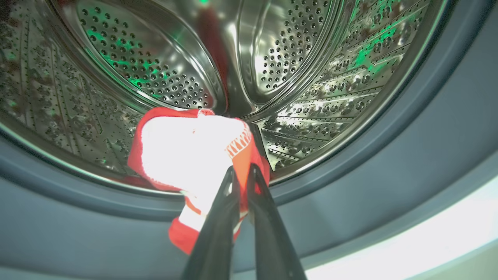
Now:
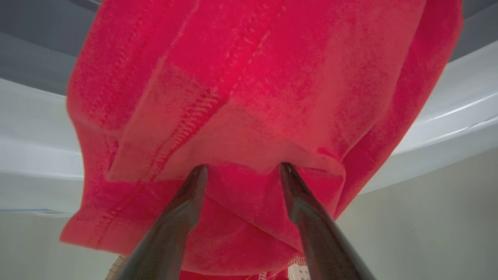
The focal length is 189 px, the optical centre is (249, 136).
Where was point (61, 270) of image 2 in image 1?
out of view
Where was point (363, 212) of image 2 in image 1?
out of view
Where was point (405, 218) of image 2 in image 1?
out of view
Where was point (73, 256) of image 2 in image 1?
out of view
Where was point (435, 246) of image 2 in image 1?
out of view
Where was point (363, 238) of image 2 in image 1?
out of view
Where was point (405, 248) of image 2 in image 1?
out of view
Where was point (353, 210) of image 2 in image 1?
out of view
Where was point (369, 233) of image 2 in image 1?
out of view
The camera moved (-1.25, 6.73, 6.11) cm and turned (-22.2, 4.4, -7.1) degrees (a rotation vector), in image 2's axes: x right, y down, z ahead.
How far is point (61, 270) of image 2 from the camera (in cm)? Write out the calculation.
Same point in image 1: out of view, so can't triangulate
Depth ≈ 27.3 cm
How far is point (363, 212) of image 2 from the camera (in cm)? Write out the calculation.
Same point in image 1: out of view, so can't triangulate
Depth ≈ 36.7 cm
